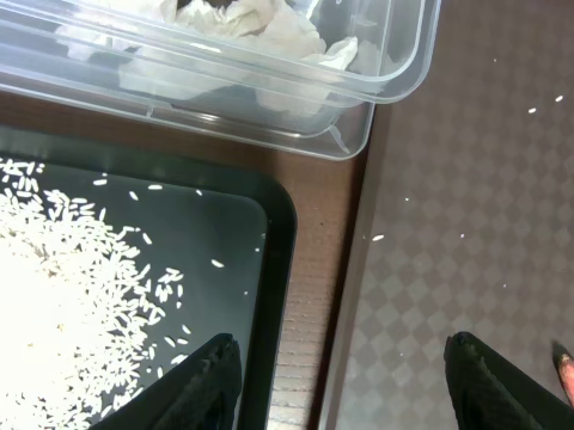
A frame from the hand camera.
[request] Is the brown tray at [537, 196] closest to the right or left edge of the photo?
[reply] right
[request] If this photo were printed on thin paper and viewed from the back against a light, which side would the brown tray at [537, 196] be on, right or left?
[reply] left
